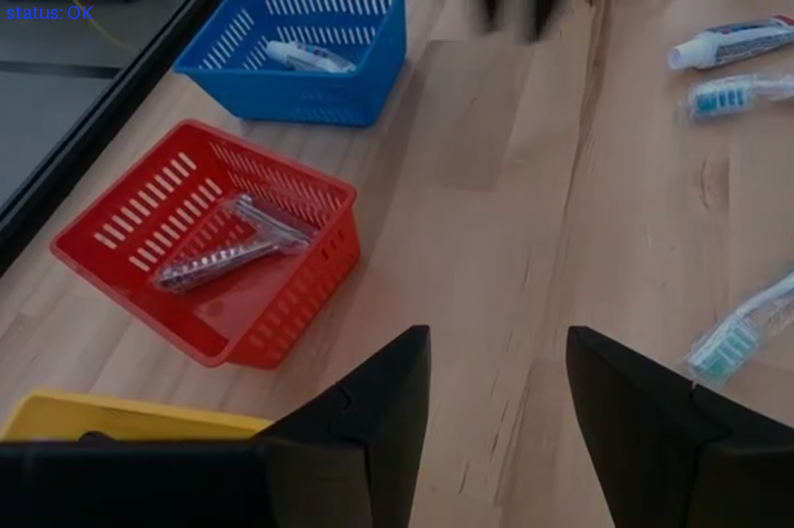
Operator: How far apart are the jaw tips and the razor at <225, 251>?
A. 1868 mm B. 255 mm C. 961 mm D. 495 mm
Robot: B.
